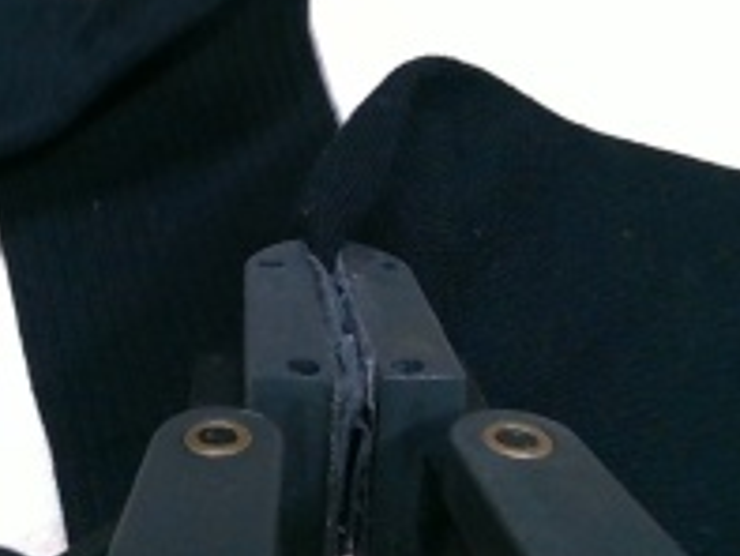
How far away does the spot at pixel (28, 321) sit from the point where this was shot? The camera is 14.5 cm from the spot at pixel (28, 321).
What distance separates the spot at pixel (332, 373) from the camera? It's roughly 8.5 cm from the lens.
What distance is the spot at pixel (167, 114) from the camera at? I'd estimate 16.5 cm.
